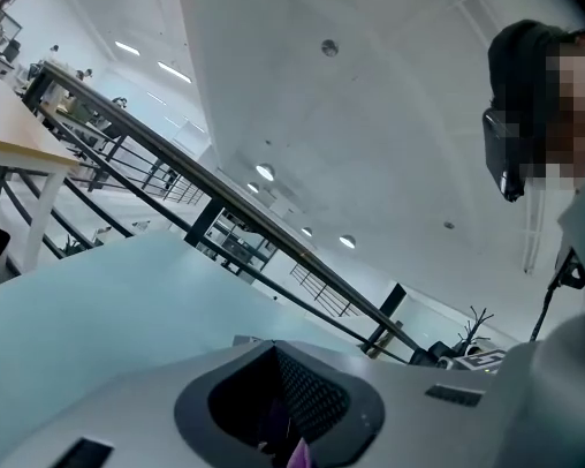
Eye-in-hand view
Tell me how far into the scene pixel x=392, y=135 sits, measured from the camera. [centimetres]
237.9 cm
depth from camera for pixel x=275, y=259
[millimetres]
7687 mm
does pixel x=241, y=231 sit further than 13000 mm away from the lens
no
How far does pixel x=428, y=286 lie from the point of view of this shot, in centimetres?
399.3 cm
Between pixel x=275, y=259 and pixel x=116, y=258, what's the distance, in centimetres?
756.3 cm
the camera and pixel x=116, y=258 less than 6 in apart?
no
